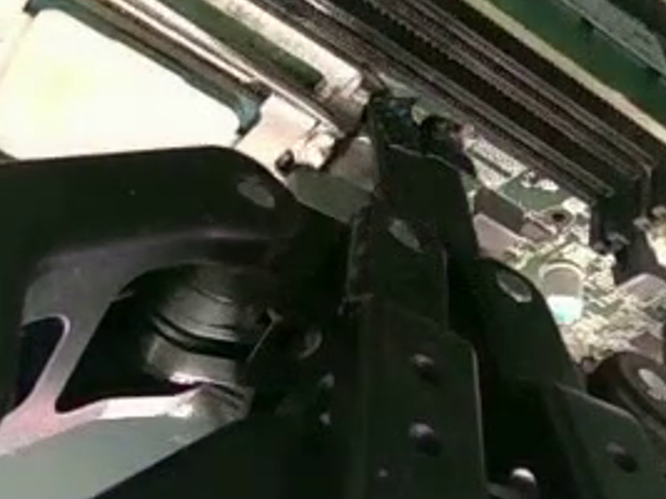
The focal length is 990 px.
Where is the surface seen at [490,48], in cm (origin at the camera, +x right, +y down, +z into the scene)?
(2.4, -3.1, 15.2)

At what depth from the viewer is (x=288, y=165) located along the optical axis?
0.177 m

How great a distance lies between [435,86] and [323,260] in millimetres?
52

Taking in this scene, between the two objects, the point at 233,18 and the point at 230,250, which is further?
the point at 233,18

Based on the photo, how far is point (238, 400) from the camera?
11.0 cm

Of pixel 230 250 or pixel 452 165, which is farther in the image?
pixel 452 165

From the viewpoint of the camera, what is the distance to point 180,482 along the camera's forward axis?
7.6 centimetres

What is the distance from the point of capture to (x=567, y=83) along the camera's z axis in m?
0.157

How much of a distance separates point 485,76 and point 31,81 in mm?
78

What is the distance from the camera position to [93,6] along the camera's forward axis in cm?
16.0

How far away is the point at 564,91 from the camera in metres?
0.157

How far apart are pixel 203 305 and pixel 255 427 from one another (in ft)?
0.103

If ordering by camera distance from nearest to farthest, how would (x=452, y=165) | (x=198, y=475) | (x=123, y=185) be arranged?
(x=198, y=475) < (x=123, y=185) < (x=452, y=165)

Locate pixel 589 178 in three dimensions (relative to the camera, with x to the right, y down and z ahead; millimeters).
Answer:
(44, -12, 168)

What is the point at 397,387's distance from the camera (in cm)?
8.6

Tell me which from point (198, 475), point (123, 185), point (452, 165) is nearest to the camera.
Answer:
point (198, 475)

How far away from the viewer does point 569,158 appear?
0.166 metres

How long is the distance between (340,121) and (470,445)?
9.1 centimetres

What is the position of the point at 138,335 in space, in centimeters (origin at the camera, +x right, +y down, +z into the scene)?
(-2.1, 0.9, 10.9)

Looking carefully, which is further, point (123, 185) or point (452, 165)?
point (452, 165)

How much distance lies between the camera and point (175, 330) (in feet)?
0.361
